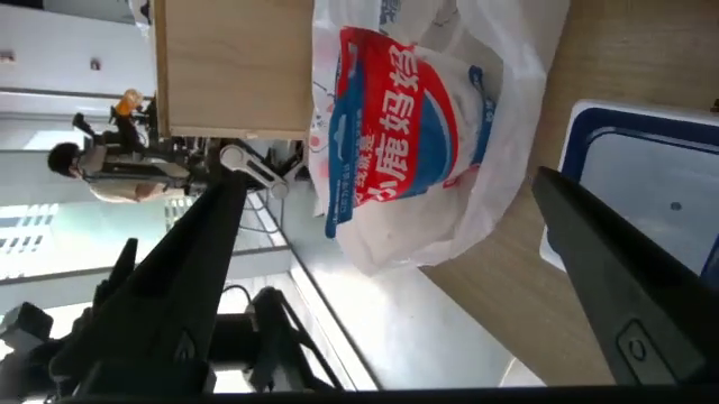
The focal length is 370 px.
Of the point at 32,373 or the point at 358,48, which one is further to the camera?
the point at 32,373

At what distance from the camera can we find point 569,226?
0.104 m

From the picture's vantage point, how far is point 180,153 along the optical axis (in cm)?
138.0

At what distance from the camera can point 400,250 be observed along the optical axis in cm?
35.1

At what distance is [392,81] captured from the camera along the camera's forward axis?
28.0 cm

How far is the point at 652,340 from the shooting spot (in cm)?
7.4

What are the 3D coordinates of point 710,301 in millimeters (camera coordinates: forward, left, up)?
(70, -68, -20)

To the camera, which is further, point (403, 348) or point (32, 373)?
point (403, 348)

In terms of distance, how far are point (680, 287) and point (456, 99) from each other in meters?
0.258

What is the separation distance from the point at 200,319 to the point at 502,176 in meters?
0.261

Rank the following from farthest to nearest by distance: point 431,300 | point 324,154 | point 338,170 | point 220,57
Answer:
point 431,300 → point 220,57 → point 324,154 → point 338,170

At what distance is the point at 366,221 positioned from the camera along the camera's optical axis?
427mm

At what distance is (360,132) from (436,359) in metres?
1.532

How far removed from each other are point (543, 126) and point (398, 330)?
170.6 cm

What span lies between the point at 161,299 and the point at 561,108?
0.265m

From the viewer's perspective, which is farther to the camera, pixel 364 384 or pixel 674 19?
pixel 364 384

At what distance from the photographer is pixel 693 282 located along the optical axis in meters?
0.074

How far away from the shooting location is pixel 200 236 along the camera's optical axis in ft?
0.307

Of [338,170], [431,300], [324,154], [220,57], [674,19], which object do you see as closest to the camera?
[674,19]

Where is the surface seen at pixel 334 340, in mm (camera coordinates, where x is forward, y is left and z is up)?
(2332, 154, -893)

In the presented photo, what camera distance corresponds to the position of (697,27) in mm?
186

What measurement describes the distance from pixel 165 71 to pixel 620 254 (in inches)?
26.43

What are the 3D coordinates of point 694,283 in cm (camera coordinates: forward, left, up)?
(7.4, -6.9, -1.7)
